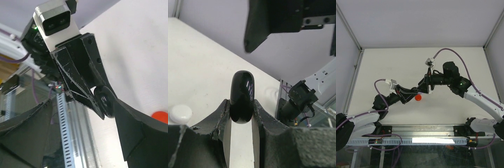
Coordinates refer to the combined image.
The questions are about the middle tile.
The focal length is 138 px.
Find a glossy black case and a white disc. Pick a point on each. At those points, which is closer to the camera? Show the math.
Glossy black case: pixel (242, 96), depth ≈ 11.0 cm
White disc: pixel (181, 113), depth ≈ 31.1 cm
Compare the depths: 11.0 < 31.1
Closer to the camera: glossy black case
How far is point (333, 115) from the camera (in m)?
0.74
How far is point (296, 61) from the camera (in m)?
0.73
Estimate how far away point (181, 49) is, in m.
0.55
